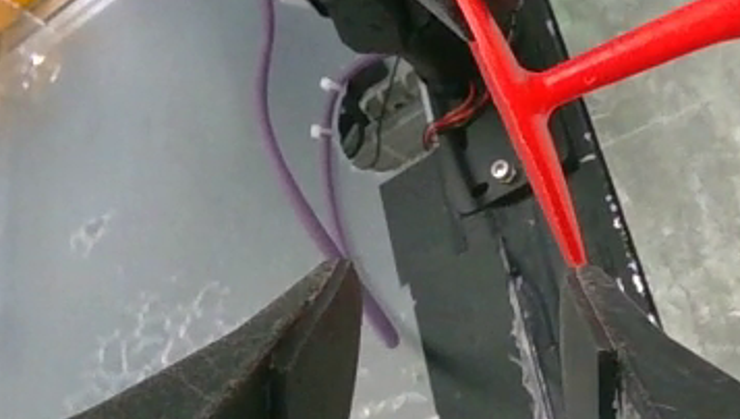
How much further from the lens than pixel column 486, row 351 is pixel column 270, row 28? 7.8 in.
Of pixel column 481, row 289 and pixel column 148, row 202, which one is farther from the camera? Pixel column 148, row 202.
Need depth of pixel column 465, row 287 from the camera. 17.9 in.
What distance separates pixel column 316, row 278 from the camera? 5.2 in.
